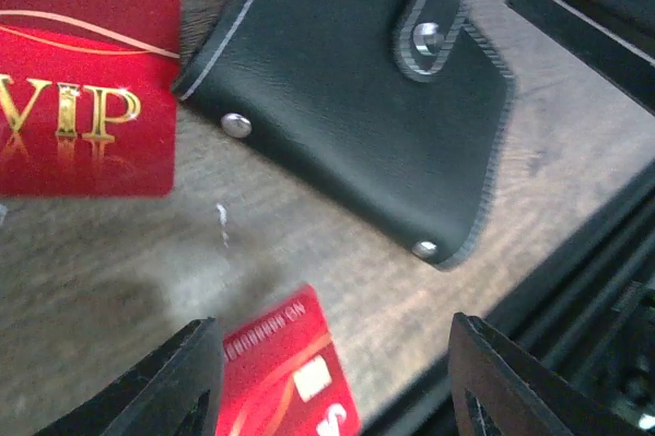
### Judging by the camera view, is the red VIP card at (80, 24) farther away than 0.22 m from the gripper's fingertips, straight-line?
no

### one word, left or right: which side of the black card holder at (344, 62) is the red VIP card on in the picture?
left

